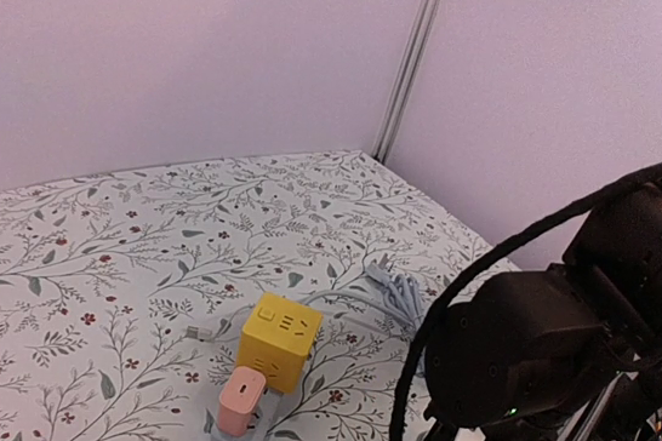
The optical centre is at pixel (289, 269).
Report the vector from the camera to the pink plug as three numbers in millimetres, with axes x forward, y right, z down. (307, -38, 99)
